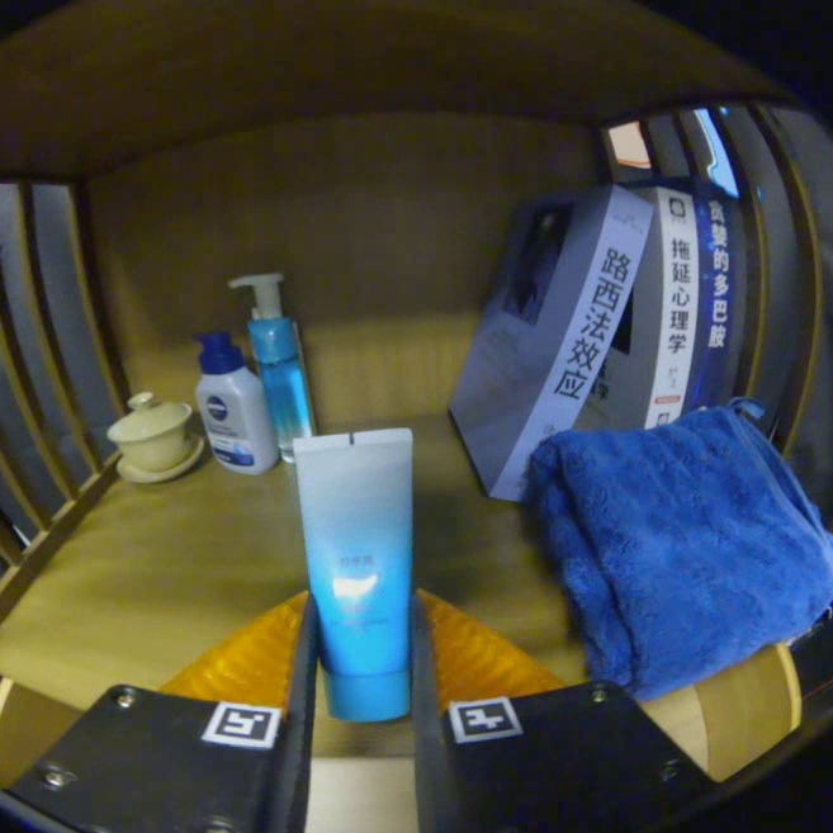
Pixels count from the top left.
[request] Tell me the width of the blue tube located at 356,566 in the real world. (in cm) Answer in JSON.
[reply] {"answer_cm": 3.3}
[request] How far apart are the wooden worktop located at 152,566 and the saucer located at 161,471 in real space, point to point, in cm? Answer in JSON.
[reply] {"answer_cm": 11.8}
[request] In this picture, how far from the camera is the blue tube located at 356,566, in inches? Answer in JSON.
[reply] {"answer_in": 4.9}
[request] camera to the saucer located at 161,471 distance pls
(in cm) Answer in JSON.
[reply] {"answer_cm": 33.6}
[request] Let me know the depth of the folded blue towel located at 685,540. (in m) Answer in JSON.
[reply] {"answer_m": 0.144}
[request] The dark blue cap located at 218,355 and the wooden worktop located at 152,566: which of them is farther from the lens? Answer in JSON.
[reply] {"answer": "dark blue cap"}
